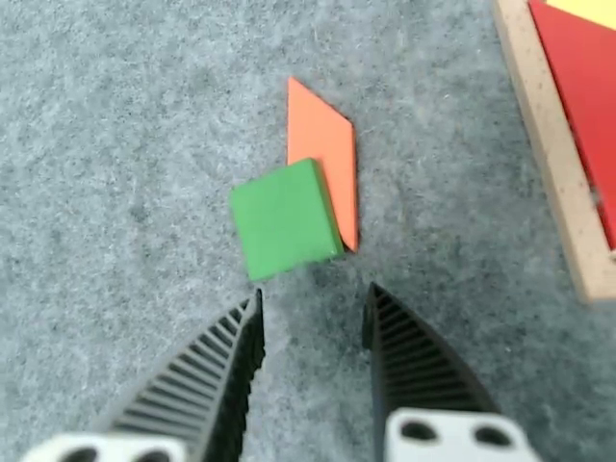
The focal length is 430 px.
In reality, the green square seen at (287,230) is 3.4 centimetres wide.
